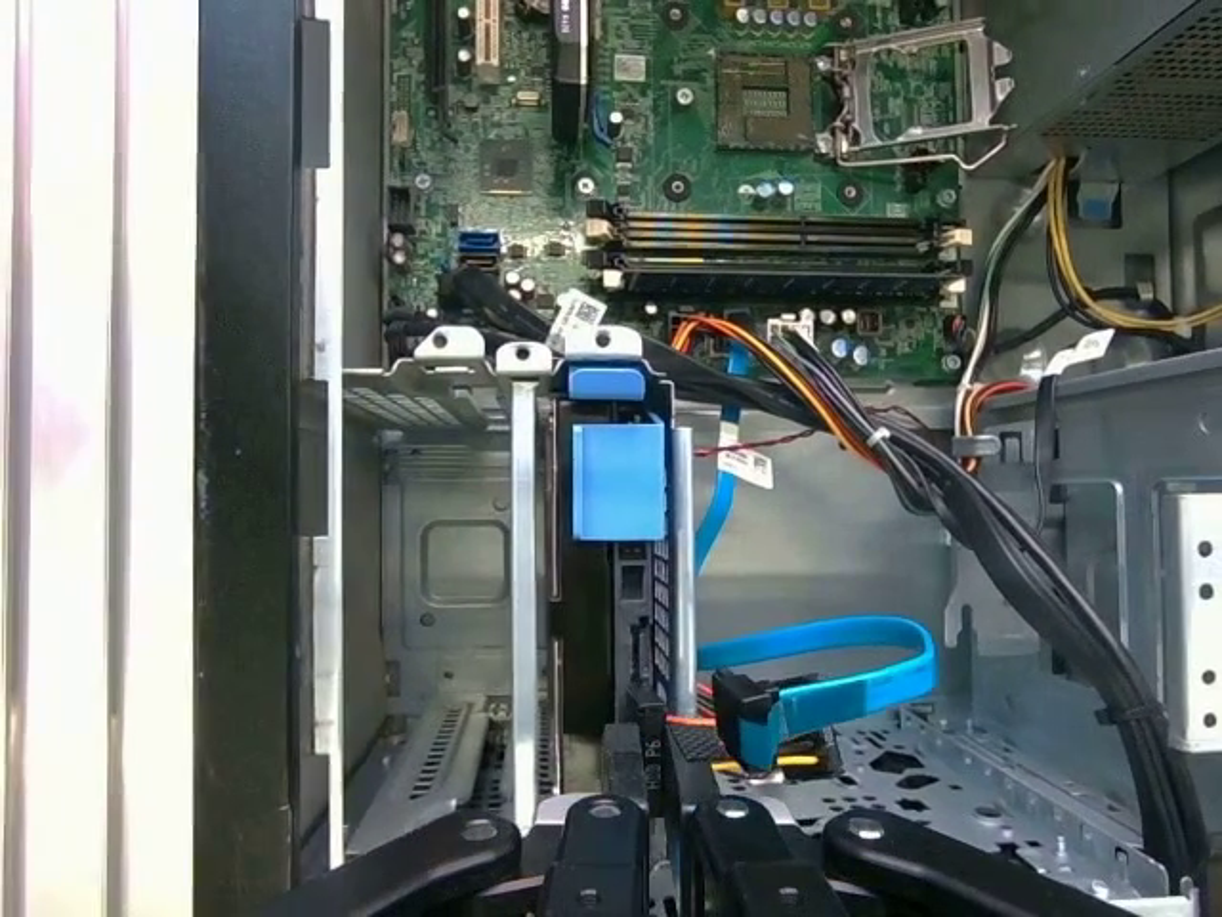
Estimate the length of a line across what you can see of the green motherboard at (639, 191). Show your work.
Real size ≈ 24.1 cm
Edges: (388, 191), (957, 191)
Apparent size = 957 - 388 = 569 px
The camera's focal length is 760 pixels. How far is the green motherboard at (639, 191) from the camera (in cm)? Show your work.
Depth = focal length * real size / apparent size = 760 * 24.1 / 569 = 32.2 cm
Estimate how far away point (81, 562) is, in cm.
31.0
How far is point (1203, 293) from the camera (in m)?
0.331
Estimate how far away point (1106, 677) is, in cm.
20.8
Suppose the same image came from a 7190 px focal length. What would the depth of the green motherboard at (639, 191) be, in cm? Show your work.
Depth = focal length * real size / apparent size = 7190 * 24.1 / 569 = 304.5 cm
